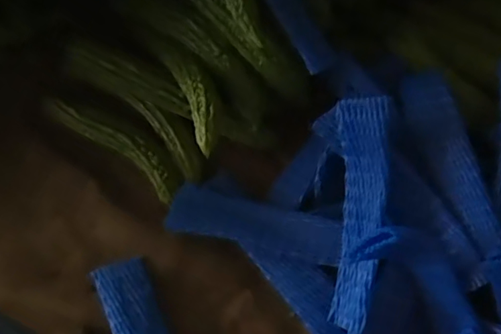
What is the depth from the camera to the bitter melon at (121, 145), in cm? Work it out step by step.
Edge pixels: (54, 98), (176, 191)
True span parallel to the image plane ≈ 19.1 cm
Apparent span = √((176 − 54)² + (191 − 98)²) = 153 px
Focal length ≈ 520 px
Depth = focal length × true span ÷ apparent span = 520 × 19.1 ÷ 153 = 64.9 cm
